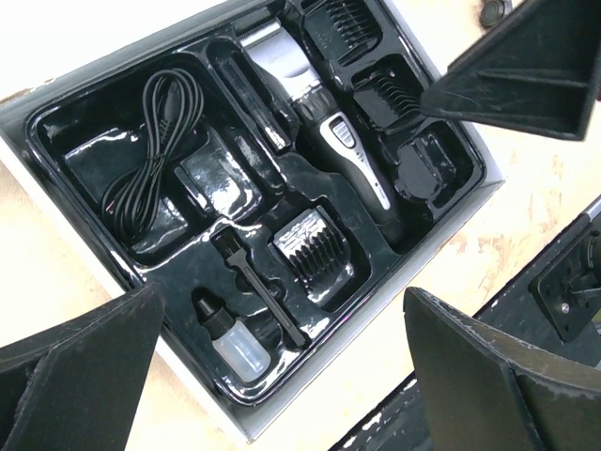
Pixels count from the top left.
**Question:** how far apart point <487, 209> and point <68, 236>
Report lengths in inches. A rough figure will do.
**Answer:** 14 inches

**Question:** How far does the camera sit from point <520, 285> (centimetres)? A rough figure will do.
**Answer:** 38 centimetres

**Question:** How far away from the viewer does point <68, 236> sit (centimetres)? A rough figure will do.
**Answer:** 19 centimetres

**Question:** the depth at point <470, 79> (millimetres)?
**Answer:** 197 millimetres

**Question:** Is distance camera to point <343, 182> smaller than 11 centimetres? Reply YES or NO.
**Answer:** NO

